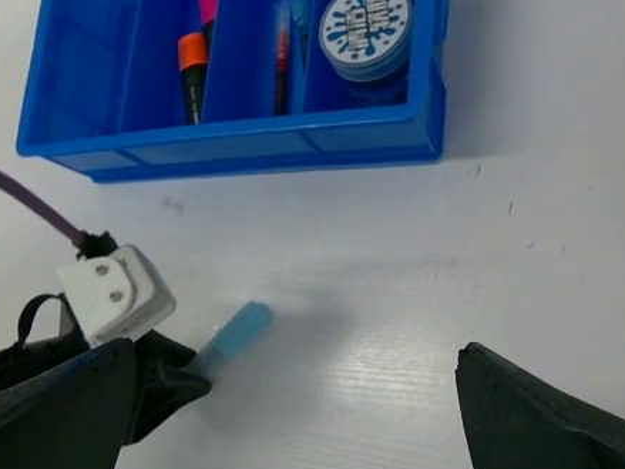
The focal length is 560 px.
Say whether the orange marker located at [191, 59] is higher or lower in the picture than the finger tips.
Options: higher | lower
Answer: higher
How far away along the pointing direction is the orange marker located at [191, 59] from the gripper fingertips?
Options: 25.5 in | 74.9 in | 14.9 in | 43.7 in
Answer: 14.9 in
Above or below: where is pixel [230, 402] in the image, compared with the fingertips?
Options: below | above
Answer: below
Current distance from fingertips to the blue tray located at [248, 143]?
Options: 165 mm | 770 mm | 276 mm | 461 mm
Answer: 276 mm
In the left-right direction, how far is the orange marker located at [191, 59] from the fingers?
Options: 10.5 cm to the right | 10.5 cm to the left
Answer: 10.5 cm to the left
